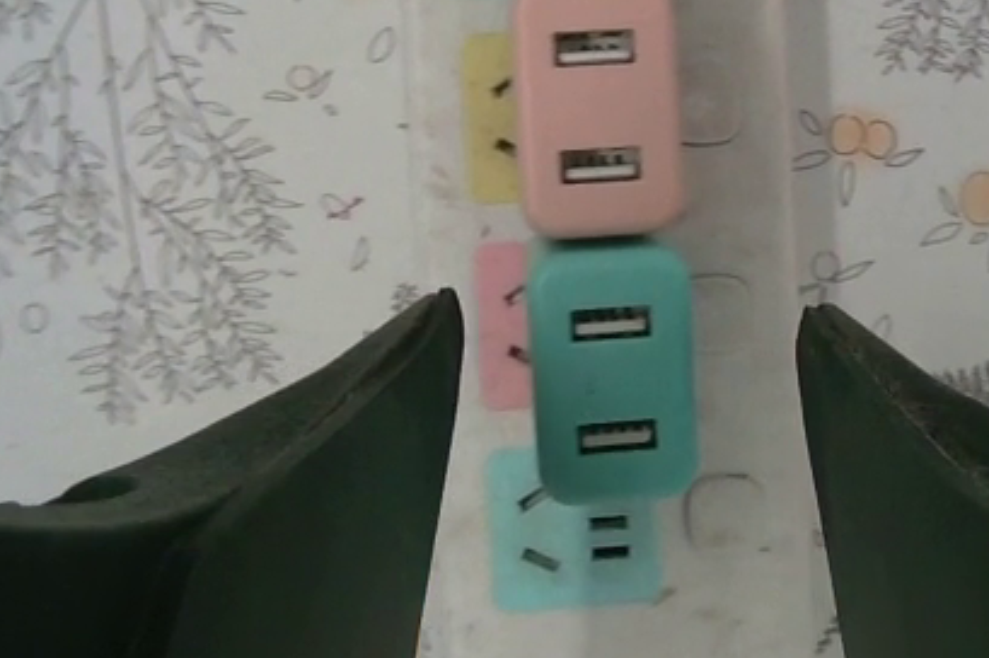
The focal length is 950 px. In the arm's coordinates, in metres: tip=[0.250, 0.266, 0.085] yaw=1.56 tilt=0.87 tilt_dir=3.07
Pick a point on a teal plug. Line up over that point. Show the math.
Teal plug: pixel (615, 371)
Going straight down, the gripper lands at: (627, 321)
Gap right in the picture ≈ -0.002 m
Gap up in the picture ≈ -0.007 m
Picture right, in the arm's axes = (cos(yaw), sin(yaw)) = (cos(1.56), sin(1.56)) = (0.011, 1.000)
Picture up, in the arm's axes = (-sin(yaw), cos(yaw)) = (-1.000, 0.011)
Move = gap right * picture right + gap up * picture up = -0.002 * (0.011, 1.000) + (-0.007) * (-1.000, 0.011) = (0.007, -0.002) m
Goal = tip + move = (0.250, 0.266) + (0.007, -0.002) = (0.257, 0.264) m
Distance to move = sqrt(0.007^2 + (-0.002)^2) = 0.007 m
Lined up to begin with (within 0.02 m)? 0.007 < 0.02, so yes
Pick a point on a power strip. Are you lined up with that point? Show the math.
Power strip: pixel (743, 107)
Going straight down, the gripper lands at: (627, 321)
Gap right in the picture ≈ 0.026 m
Gap up in the picture ≈ 0.038 m
Picture right, in the arm's axes = (cos(yaw), sin(yaw)) = (cos(1.56), sin(1.56)) = (0.011, 1.000)
Picture up, in the arm's axes = (-sin(yaw), cos(yaw)) = (-1.000, 0.011)
Move = gap right * picture right + gap up * picture up = 0.026 * (0.011, 1.000) + 0.038 * (-1.000, 0.011) = (-0.038, 0.026) m
Goal = tip + move = (0.250, 0.266) + (-0.038, 0.026) = (0.212, 0.292) m
Distance to move = sqrt((-0.038)^2 + 0.026^2) = 0.046 m
Lined up (within 0.02 m)? 0.046 >= 0.02, so no
